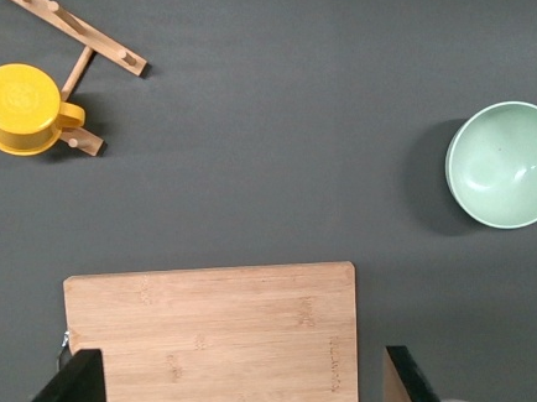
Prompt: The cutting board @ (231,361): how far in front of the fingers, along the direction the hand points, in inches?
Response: 15.0

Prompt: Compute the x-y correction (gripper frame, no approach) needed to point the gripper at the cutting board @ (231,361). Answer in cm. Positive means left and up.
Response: (4.2, -16.4)

